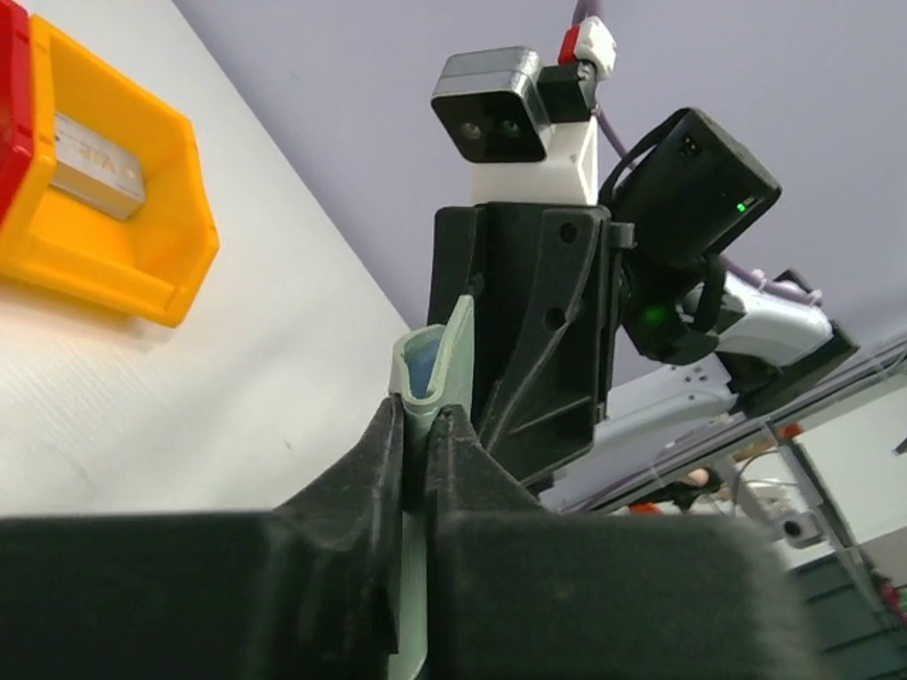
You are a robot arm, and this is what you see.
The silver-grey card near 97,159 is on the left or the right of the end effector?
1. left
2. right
1

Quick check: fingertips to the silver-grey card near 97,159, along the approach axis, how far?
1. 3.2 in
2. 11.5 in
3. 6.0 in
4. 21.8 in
2

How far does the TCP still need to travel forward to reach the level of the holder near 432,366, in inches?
0.4 in

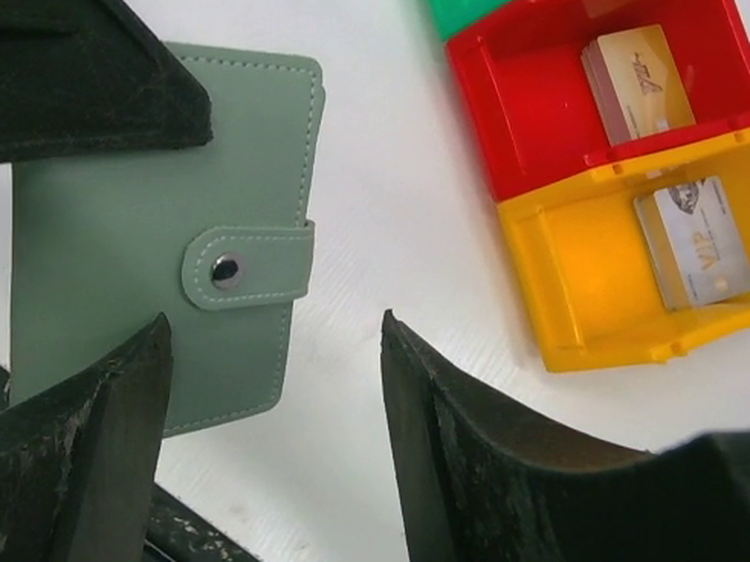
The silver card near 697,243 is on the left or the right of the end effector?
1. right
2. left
1

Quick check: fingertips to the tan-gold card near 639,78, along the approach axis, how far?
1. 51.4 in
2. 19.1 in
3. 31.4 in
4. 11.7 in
4

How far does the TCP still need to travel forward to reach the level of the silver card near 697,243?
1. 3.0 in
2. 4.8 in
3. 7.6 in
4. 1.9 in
3

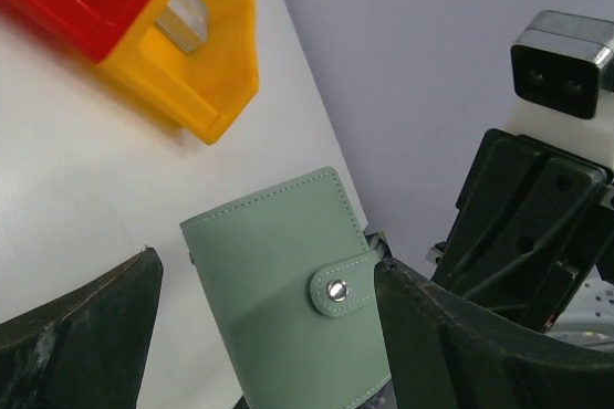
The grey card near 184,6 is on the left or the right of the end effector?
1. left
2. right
1

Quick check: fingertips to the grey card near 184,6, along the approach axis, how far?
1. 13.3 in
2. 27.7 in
1

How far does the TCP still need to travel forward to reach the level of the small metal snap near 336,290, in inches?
0.5 in

